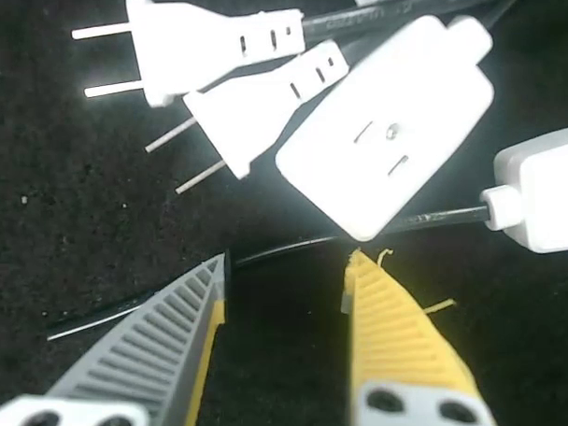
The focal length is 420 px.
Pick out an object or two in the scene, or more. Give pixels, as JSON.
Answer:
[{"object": "black cable", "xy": [262, 254]}]

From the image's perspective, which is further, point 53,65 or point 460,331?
point 460,331

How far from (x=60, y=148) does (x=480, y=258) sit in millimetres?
126

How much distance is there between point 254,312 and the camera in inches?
5.15

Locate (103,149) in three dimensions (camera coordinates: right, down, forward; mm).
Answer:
(-49, -17, 113)

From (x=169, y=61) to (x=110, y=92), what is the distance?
0.023 m

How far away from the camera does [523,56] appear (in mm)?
120

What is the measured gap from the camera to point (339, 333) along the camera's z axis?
5.34 inches

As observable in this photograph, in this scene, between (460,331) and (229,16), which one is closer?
(229,16)

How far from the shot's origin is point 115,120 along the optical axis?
112 millimetres

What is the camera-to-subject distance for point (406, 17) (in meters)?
0.104

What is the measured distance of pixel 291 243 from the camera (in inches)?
4.91

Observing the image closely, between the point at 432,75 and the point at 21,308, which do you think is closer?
the point at 432,75

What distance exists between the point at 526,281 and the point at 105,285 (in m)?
0.130

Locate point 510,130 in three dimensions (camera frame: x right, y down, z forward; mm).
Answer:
(65, -24, 125)

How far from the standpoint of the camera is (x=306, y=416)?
14.1cm

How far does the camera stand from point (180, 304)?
10.3 cm

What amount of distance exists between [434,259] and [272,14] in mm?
85
